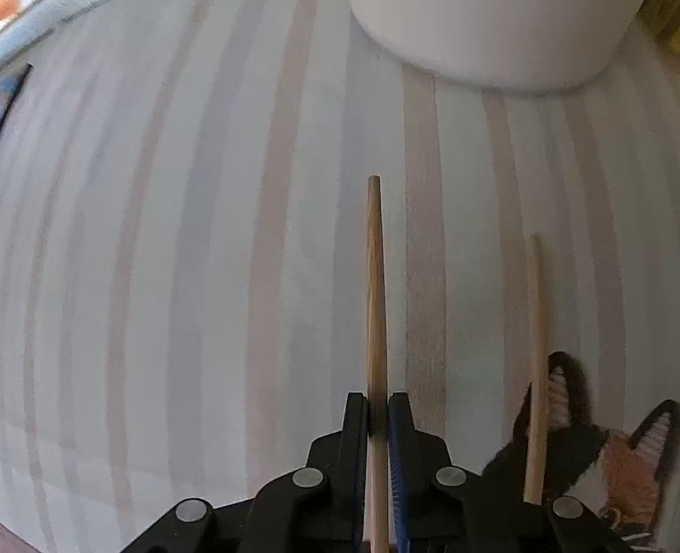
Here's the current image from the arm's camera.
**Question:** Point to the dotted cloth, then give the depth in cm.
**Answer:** Not found

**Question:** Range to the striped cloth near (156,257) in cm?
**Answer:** 23

